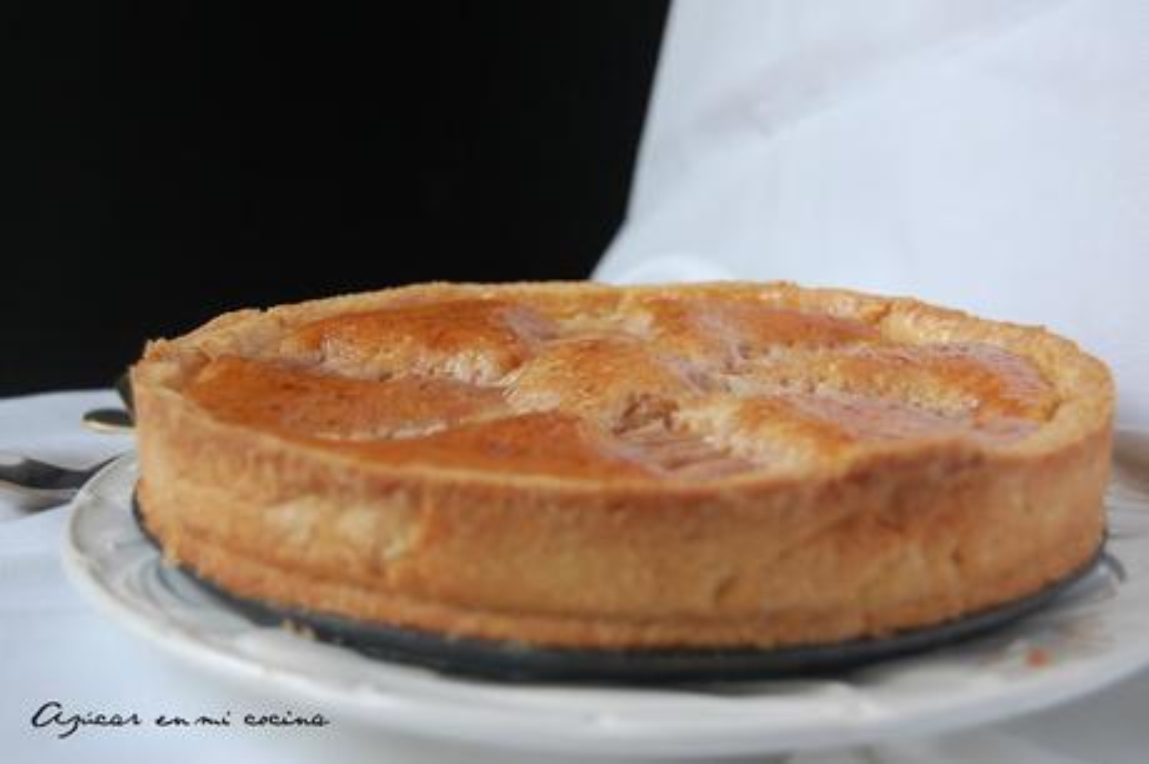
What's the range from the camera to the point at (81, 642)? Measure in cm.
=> 62.4
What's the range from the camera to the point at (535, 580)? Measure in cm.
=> 53.5
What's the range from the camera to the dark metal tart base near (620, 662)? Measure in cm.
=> 52.9
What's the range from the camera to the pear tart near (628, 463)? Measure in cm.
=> 56.6
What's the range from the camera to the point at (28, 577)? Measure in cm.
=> 67.1
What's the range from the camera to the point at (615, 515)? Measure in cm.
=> 53.0
